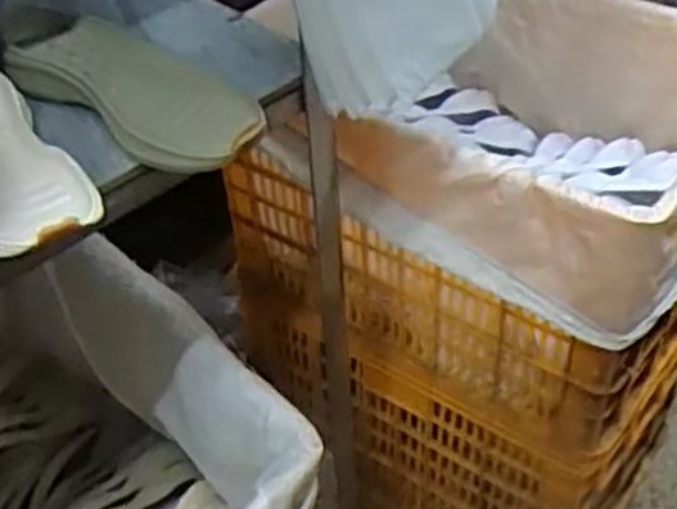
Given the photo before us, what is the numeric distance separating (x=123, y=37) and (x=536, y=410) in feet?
2.329

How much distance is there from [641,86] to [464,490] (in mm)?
705

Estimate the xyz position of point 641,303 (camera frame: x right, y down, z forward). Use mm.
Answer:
(343, 56, 1022)

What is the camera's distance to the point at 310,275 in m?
1.437

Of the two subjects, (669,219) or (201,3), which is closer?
(669,219)

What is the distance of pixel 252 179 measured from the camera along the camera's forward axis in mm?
1385

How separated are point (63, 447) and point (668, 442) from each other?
3.668 ft

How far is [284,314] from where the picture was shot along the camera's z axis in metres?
1.551

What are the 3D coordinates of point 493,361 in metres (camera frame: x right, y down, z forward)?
(0.215, 0.149, 1.260)

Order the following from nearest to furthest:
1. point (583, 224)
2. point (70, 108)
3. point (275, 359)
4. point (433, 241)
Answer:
point (70, 108)
point (583, 224)
point (433, 241)
point (275, 359)

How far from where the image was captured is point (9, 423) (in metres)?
1.505

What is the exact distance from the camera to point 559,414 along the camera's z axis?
121.3 cm

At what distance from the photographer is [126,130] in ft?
2.732

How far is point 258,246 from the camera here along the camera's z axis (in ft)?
4.955

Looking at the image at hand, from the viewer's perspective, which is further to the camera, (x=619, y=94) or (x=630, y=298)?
(x=619, y=94)

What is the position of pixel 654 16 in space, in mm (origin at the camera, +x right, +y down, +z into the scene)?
(455, -343, 1316)

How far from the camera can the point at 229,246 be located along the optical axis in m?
1.861

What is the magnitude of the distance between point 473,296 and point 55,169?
1.969 feet

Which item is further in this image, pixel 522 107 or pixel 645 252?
pixel 522 107

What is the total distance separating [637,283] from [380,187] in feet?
1.114

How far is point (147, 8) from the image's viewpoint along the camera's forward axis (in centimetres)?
107.8

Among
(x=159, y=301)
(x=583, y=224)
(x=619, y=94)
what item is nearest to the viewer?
(x=583, y=224)

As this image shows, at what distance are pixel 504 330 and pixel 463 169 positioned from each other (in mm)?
260
